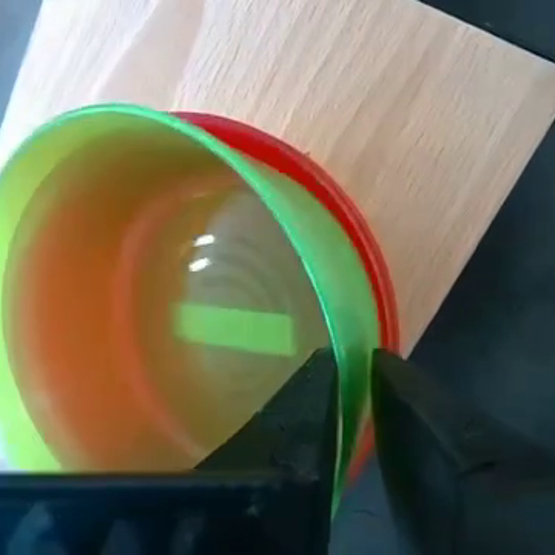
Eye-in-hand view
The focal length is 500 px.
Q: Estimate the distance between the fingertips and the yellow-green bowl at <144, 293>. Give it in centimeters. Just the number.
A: 9.1
